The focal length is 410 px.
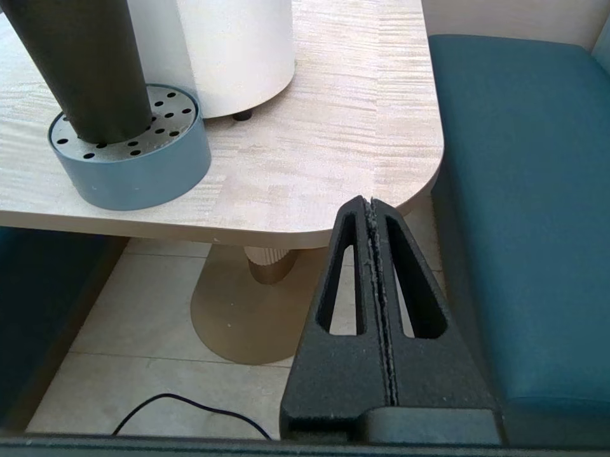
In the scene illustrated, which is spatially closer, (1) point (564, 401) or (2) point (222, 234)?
(2) point (222, 234)

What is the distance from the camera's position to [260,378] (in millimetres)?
982

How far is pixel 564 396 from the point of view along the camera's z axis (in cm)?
51.9

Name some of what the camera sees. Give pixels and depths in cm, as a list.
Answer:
- cup (80, 64): 28.9 cm

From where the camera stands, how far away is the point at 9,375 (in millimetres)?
852

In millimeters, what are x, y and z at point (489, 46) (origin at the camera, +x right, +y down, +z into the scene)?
(570, -565, 1225)

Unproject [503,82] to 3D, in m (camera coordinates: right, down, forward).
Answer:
(0.537, -0.396, 1.072)

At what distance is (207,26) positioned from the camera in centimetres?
35.5

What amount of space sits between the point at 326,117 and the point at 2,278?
73.9 cm

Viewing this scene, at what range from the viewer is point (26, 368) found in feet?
2.951

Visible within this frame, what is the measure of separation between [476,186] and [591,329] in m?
0.336

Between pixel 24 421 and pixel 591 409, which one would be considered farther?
pixel 24 421

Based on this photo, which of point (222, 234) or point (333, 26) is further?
point (333, 26)

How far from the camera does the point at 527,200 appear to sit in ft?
2.508

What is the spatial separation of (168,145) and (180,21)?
4.37 inches

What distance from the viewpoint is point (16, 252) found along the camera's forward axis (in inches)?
33.03

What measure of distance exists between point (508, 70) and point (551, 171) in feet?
1.465

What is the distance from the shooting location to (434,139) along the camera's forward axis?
15.79 inches
